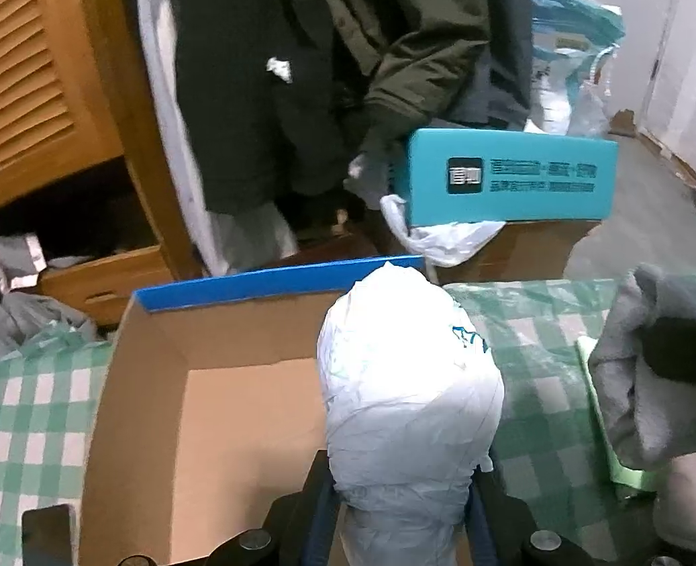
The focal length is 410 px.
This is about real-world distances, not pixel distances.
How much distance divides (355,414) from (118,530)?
0.224 m

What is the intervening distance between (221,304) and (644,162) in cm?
182.0

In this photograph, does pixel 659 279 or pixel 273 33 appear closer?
pixel 659 279

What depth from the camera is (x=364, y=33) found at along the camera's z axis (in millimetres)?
530

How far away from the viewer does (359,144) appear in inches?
23.82

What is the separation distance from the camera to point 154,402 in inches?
11.62

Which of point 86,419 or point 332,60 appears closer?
point 86,419

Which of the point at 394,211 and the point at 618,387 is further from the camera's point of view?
the point at 394,211

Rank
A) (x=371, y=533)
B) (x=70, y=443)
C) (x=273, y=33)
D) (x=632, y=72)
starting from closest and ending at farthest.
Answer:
(x=371, y=533), (x=70, y=443), (x=273, y=33), (x=632, y=72)

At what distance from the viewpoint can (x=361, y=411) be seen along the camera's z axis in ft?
0.312

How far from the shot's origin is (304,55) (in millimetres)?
494

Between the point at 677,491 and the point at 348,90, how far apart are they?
64.6 cm

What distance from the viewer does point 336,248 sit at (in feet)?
2.675

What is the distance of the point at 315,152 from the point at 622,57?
161.5cm

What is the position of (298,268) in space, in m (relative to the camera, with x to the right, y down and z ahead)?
(-0.034, -0.010, 0.284)

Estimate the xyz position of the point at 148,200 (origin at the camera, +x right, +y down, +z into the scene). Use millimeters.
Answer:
(-365, -162, 685)

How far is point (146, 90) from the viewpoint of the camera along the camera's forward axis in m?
0.630

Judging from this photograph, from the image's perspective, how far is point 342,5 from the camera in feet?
1.617

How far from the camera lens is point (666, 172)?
4.413 feet

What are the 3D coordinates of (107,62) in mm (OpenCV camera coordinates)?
(-384, -363, 503)

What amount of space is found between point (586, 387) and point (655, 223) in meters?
1.145

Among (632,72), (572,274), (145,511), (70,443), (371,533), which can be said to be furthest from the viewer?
(632,72)

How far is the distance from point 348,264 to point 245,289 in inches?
3.05
